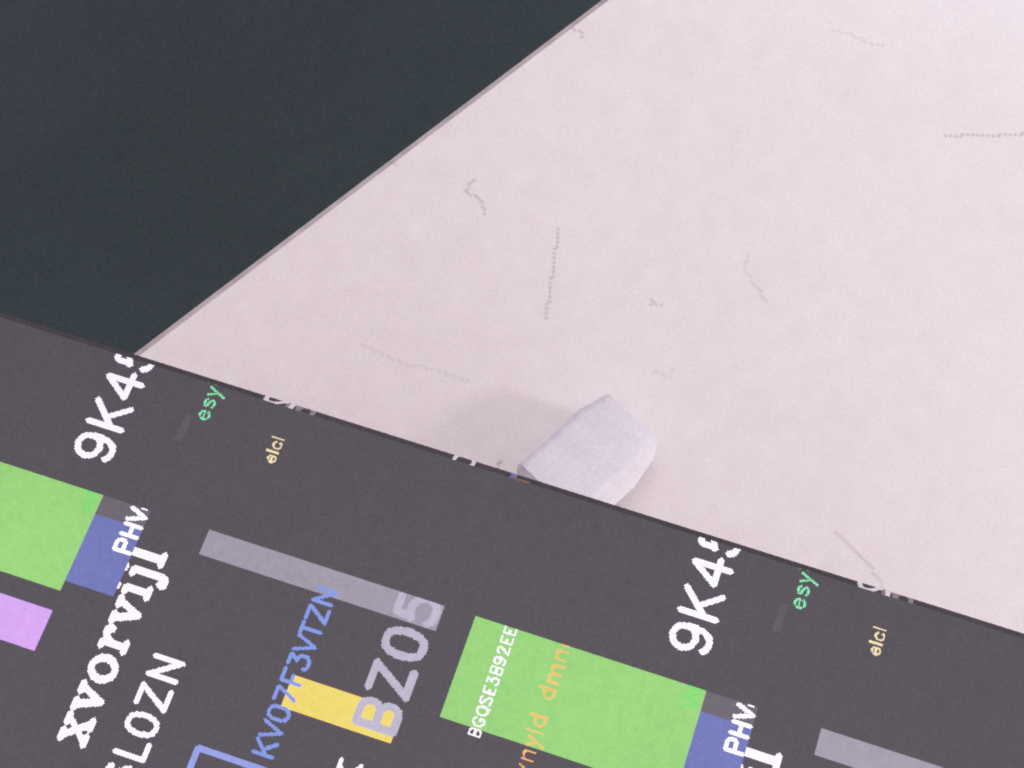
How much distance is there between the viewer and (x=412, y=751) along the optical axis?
0.559 ft

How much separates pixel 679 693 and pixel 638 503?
0.184 meters

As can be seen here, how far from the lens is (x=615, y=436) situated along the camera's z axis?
1.138 ft

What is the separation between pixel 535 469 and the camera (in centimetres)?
34.4

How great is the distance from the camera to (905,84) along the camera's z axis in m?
0.395

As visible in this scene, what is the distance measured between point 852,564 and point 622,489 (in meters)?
0.045

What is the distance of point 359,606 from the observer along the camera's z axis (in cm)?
17.6

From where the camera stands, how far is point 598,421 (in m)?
0.348

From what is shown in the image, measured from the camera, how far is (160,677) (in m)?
0.173

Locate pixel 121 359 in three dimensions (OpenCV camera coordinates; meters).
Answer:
(-0.038, -0.002, 0.186)

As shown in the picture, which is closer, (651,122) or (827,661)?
(827,661)

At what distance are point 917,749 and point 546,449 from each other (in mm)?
179

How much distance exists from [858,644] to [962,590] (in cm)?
18.3

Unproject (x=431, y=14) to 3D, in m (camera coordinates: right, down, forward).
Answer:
(-0.035, -0.159, 0.825)

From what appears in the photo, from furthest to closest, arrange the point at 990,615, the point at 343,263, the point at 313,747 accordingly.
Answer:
the point at 343,263 > the point at 990,615 > the point at 313,747

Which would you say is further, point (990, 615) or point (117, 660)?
point (990, 615)

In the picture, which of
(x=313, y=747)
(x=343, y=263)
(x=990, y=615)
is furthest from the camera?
(x=343, y=263)

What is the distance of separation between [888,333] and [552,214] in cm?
7.0

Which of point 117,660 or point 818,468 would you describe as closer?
point 117,660

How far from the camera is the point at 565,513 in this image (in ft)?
0.590

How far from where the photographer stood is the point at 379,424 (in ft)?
1.189

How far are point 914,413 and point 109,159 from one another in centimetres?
44.0

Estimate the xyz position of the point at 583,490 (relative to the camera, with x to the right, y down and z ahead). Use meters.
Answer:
(0.013, 0.019, 0.342)
